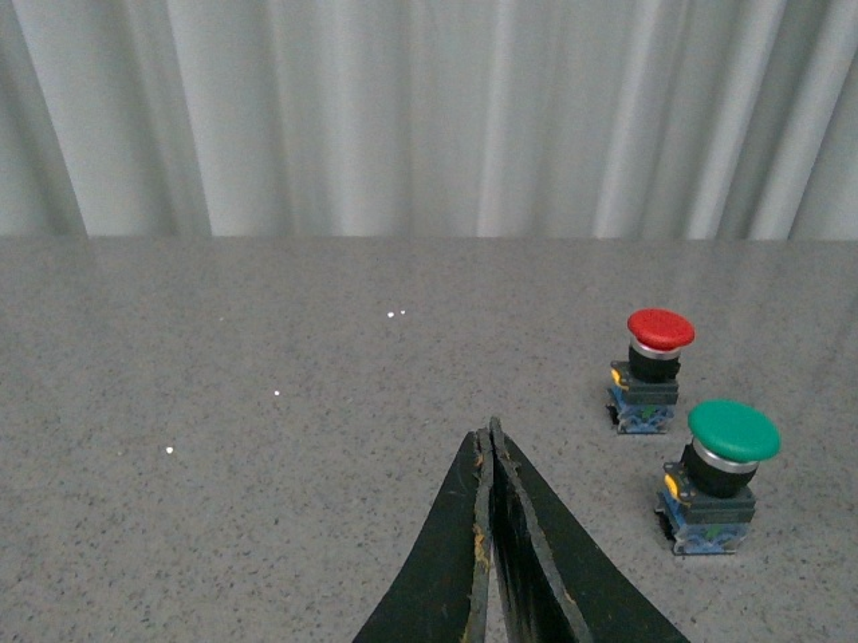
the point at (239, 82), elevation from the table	173 mm
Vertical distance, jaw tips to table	163 mm
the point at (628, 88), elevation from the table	168 mm
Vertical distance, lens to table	233 mm
